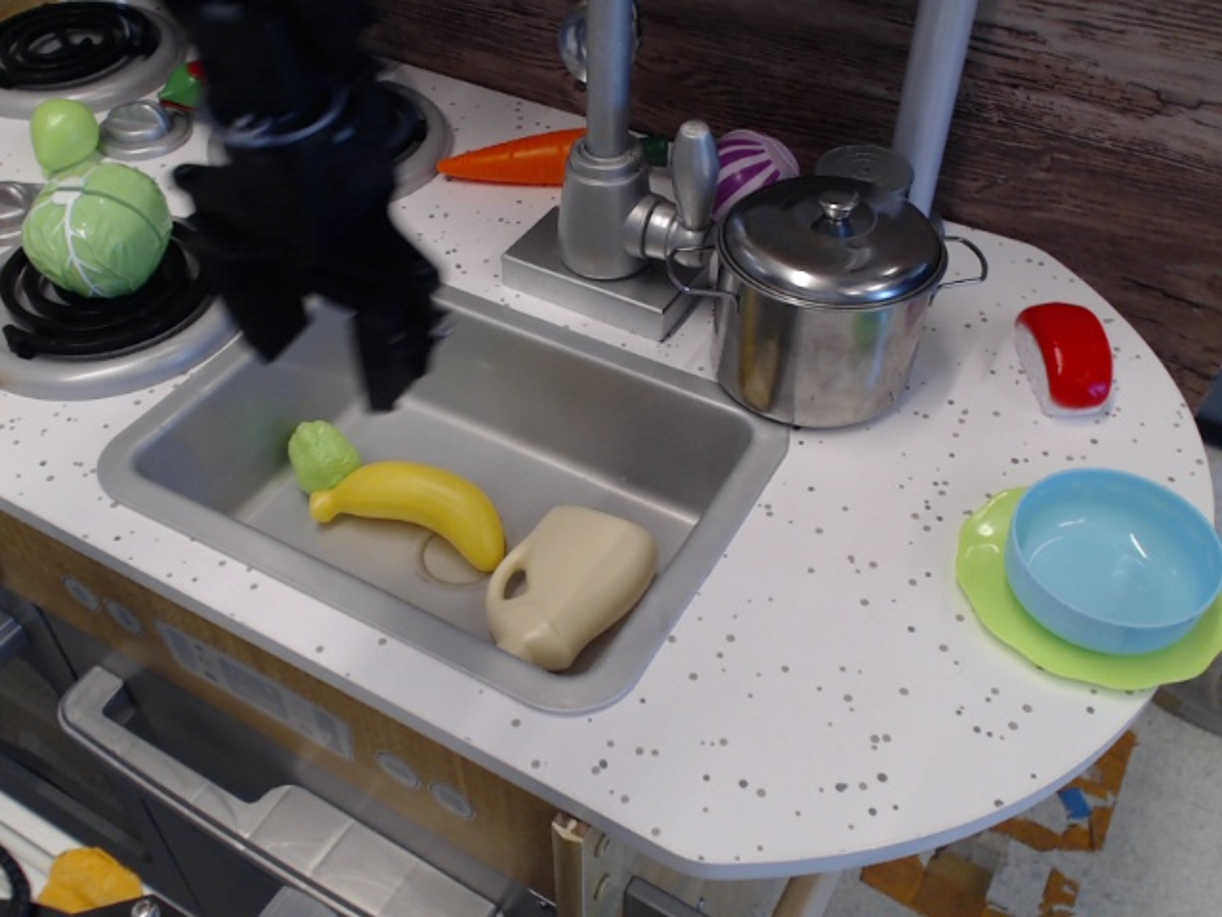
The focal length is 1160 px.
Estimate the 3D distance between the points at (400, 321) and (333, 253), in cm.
2.9
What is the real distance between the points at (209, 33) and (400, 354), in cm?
11.2
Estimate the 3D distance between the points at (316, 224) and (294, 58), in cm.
5.5
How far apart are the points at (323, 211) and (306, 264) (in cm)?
3.0
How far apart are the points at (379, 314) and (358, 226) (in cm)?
2.9
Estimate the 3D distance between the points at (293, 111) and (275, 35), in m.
0.02
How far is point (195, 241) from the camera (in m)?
0.38
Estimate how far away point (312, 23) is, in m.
0.30
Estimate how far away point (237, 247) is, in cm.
39.1
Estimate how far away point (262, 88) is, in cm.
31.6
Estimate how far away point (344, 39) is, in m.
0.32
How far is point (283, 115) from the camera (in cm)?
32.2
